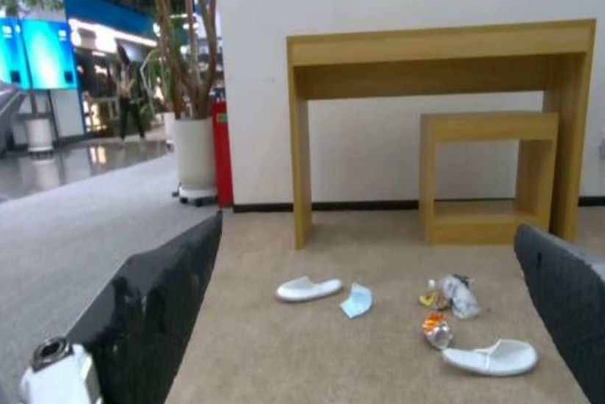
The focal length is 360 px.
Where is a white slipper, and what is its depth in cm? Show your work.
Position in the image: (510, 357)
Edges: (443, 357), (536, 357)
Size in pixels = 536 − 443 = 93 px
Real size ≈ 23.9 cm
Distance from the camera = focal length × real size / size in pixels = 360 × 23.9 / 93 = 92.5 cm
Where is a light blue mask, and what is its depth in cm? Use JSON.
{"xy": [357, 303], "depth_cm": 123.8}
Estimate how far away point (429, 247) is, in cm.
170.7
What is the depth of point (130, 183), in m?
3.545
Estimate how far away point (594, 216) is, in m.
2.013
